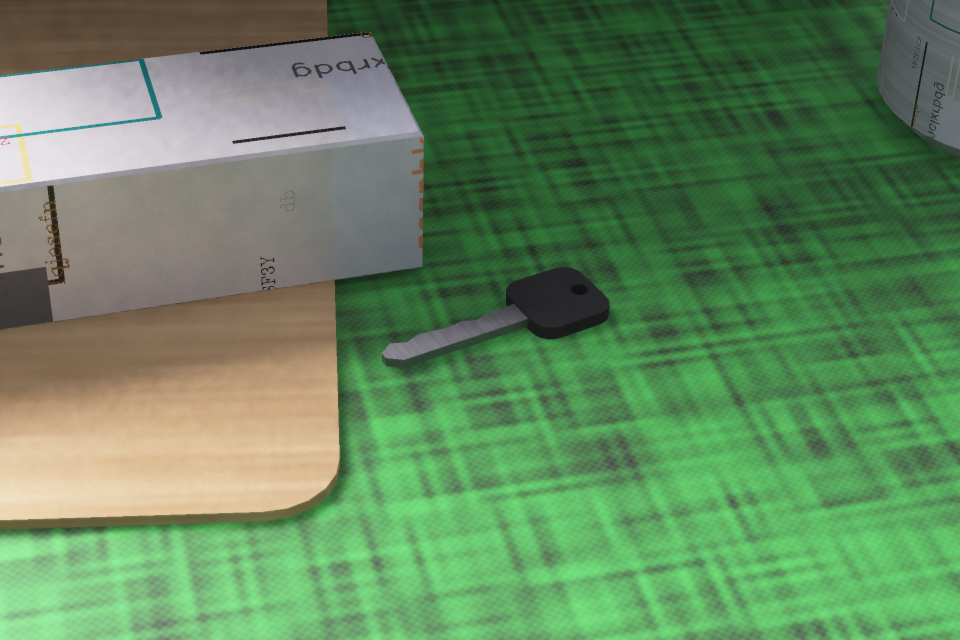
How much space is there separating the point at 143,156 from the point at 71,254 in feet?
0.084

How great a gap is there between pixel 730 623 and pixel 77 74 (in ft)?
0.622

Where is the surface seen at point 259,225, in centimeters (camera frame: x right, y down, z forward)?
(-4.7, -2.0, 42.6)

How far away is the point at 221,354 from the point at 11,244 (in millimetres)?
49

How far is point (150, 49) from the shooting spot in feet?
1.710

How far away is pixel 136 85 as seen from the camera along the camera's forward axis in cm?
43.6

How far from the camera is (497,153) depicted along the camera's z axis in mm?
489

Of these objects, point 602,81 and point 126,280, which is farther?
point 602,81

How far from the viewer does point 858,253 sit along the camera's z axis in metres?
0.459

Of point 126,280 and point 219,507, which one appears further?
point 126,280

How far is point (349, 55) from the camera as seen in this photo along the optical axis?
0.449m

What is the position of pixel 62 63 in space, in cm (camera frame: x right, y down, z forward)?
(-10.8, -6.6, 51.4)

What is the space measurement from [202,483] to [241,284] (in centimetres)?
6.1

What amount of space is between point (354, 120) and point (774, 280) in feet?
0.334

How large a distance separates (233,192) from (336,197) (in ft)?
0.074

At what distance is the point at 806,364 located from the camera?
425 millimetres

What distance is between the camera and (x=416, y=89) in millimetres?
513

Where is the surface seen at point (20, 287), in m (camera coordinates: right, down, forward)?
(-0.096, -0.007, 0.418)

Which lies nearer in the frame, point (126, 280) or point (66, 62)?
point (126, 280)

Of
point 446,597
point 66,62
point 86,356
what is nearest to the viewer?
point 446,597

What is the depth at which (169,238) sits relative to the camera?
421 millimetres

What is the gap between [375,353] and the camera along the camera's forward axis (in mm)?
424

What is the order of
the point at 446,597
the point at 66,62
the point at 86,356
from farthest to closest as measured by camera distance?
the point at 66,62 → the point at 86,356 → the point at 446,597
